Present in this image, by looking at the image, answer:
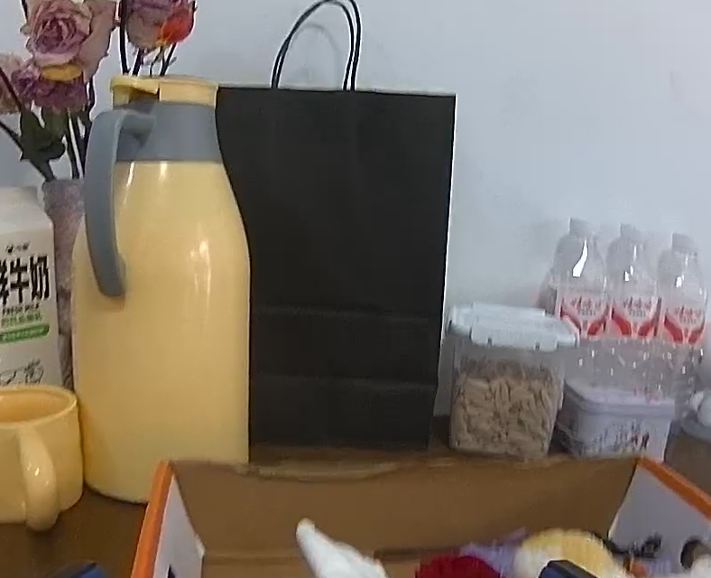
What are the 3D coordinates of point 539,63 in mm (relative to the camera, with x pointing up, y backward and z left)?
(249, -688, -198)

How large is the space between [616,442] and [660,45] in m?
0.450

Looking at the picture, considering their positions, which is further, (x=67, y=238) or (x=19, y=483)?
(x=67, y=238)

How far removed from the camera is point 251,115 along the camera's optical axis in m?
0.592

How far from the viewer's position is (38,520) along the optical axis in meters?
0.383

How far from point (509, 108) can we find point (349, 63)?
177 mm

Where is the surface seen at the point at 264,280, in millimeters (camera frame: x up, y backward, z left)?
(8, -605, 81)

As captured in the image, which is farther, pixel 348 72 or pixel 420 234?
pixel 348 72

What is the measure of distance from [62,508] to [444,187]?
407 mm

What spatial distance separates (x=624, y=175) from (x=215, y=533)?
57.4 centimetres

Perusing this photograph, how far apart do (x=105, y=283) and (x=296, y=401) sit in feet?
0.792

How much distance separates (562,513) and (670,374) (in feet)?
1.088

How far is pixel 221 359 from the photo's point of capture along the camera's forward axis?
1.595 feet

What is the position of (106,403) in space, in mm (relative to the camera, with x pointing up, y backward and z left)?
(-79, -459, 180)

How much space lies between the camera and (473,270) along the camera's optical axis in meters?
0.718

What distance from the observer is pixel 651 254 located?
708 millimetres

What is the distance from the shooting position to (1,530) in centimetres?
40.3

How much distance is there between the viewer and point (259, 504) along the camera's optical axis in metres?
0.393

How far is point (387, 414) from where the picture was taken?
24.07 inches

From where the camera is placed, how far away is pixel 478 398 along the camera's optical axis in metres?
0.602

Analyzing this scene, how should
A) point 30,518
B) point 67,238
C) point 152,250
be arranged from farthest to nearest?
point 67,238 > point 152,250 > point 30,518

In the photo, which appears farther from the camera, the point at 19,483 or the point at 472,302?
the point at 472,302

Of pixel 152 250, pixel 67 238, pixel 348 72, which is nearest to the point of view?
pixel 152 250
